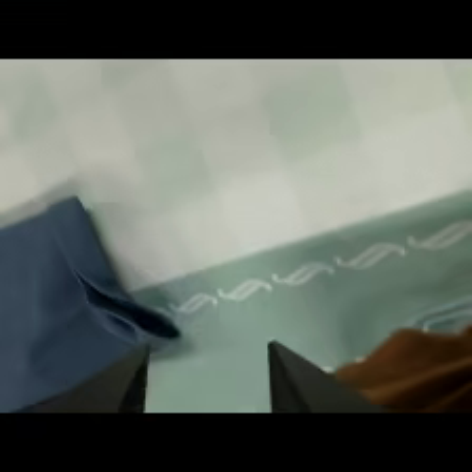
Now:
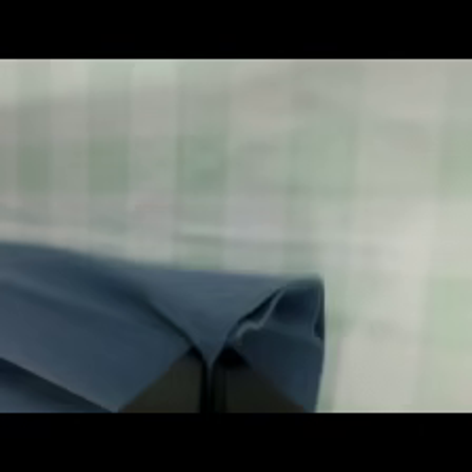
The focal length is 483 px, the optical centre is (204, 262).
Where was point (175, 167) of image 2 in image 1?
out of view
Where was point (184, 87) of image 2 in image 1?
out of view
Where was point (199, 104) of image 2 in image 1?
out of view
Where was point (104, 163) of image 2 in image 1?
out of view
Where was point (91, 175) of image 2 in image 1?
out of view
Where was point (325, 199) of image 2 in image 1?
out of view
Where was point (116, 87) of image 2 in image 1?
out of view
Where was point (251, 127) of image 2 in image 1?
out of view
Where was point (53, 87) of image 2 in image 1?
out of view
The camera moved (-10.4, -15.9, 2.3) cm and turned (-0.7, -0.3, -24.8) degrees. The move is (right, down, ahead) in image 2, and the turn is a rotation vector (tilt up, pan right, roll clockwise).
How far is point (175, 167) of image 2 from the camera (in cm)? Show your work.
In image 1: out of view, so can't triangulate
Depth ≈ 31.0 cm
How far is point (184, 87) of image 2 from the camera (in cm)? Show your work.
In image 1: out of view, so can't triangulate
Depth ≈ 30.0 cm
